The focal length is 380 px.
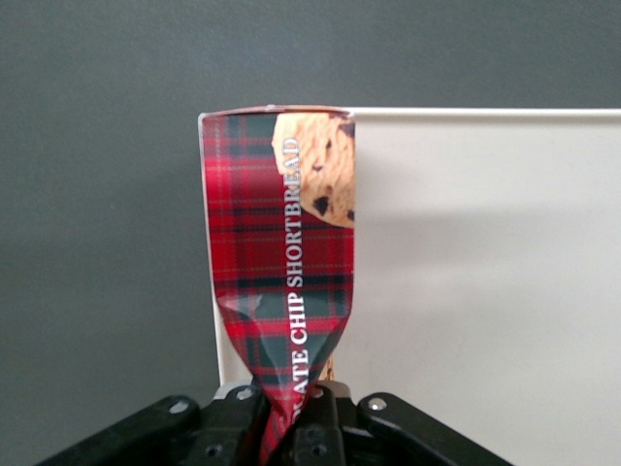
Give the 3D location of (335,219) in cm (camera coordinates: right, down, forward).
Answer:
(0.6, -0.5, 10.5)

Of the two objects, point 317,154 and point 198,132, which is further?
point 198,132

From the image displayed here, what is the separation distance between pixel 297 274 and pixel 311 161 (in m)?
0.032

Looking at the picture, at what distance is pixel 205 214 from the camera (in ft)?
0.638

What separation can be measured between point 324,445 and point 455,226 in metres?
0.148

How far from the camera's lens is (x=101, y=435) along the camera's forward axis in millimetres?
97

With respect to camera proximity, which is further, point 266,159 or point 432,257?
point 432,257

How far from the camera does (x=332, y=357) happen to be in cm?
22.0

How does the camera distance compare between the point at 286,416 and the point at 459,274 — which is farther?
the point at 459,274

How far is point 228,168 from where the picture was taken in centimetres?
10.1

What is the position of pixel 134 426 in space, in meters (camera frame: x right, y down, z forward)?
(-0.048, 0.050, 0.100)

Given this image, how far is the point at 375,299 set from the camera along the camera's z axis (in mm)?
211

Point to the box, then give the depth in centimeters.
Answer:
(280, 261), 10.6 centimeters

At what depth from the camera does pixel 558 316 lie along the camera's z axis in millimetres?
216

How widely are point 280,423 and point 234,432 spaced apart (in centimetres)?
1.6

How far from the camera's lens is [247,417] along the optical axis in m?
0.103

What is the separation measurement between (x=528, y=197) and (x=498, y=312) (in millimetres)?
67

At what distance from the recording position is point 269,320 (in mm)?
109
